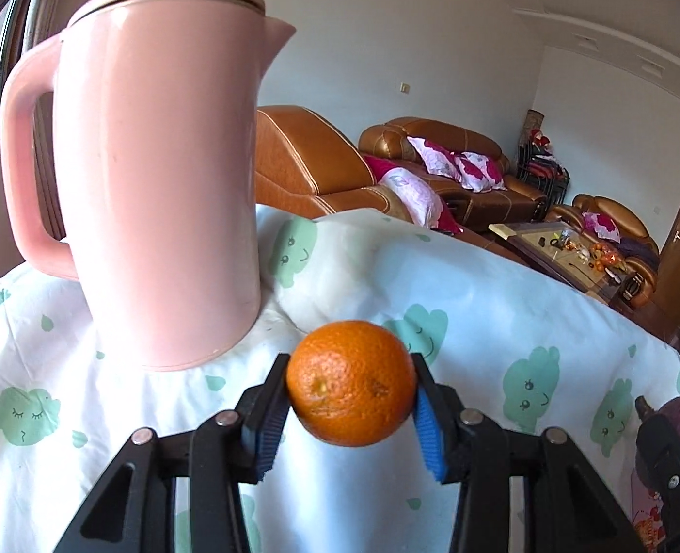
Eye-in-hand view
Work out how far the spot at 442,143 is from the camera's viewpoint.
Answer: 7.9 ft
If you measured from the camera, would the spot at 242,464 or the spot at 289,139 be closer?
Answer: the spot at 242,464
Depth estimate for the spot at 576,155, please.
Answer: 9.4 ft
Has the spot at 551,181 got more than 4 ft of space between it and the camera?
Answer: yes
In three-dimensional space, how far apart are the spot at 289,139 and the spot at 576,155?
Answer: 13.5 ft
